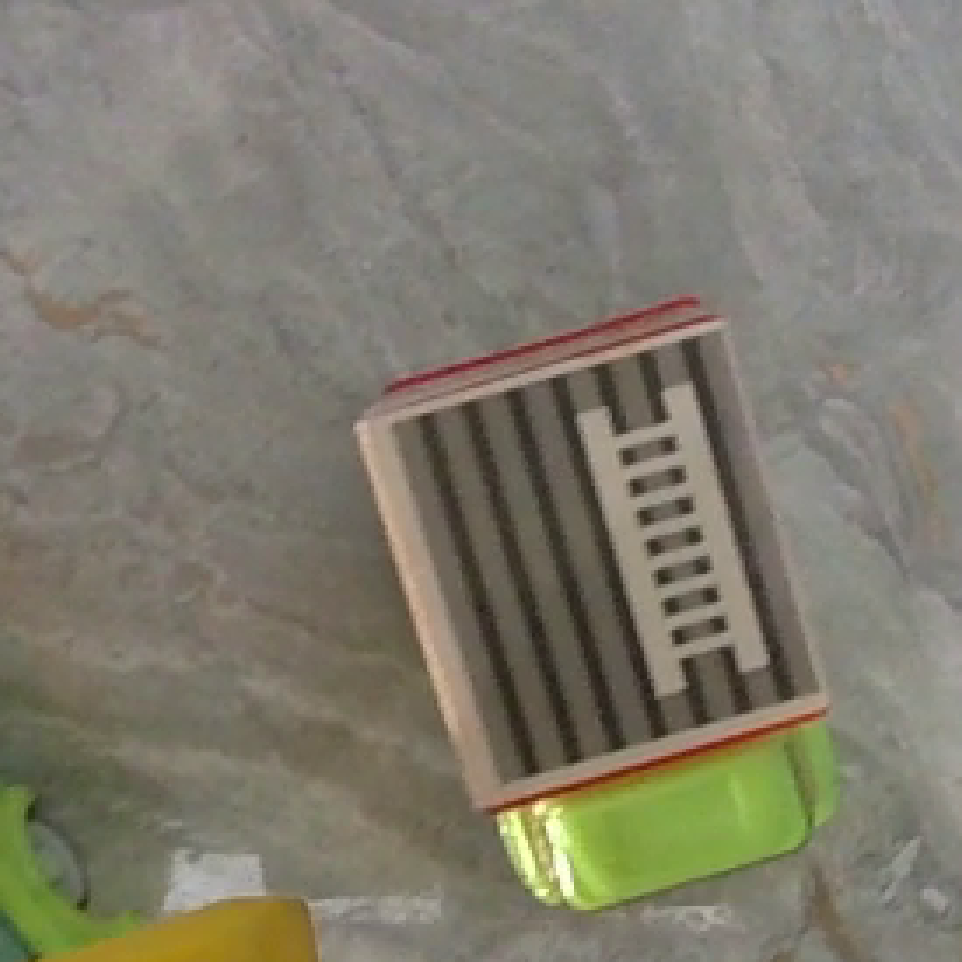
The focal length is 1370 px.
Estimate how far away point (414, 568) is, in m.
0.093
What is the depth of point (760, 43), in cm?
12.6
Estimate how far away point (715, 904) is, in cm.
13.3
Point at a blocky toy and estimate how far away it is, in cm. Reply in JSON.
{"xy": [571, 494], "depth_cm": 9.3}
